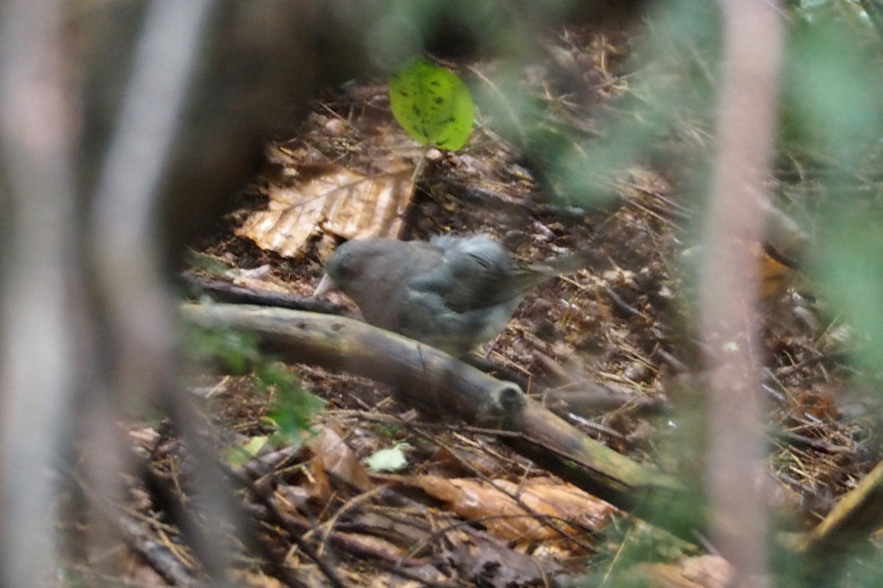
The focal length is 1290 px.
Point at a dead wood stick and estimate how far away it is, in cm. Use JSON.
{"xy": [460, 398], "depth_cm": 58.8}
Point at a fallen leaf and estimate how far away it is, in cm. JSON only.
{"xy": [332, 206], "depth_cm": 84.9}
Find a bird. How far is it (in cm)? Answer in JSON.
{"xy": [438, 287], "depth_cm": 72.8}
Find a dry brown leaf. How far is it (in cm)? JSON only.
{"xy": [511, 511], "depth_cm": 61.8}
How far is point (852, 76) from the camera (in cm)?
39.4
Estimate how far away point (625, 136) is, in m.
0.43
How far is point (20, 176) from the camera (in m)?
0.32
